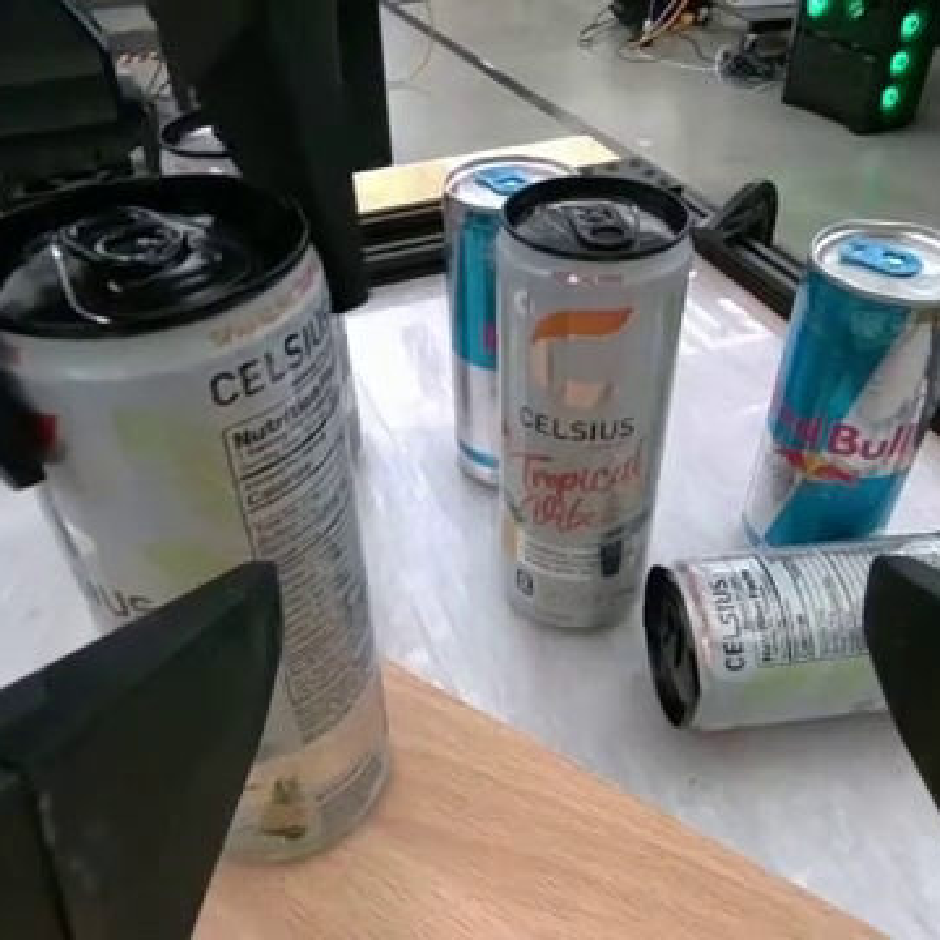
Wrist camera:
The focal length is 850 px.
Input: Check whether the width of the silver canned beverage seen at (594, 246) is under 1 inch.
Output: no
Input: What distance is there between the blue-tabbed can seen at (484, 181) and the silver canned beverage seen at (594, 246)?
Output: about 4.1 inches
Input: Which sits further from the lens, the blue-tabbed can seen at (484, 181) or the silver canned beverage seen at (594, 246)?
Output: the blue-tabbed can
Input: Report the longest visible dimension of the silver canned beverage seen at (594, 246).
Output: about 6.2 inches
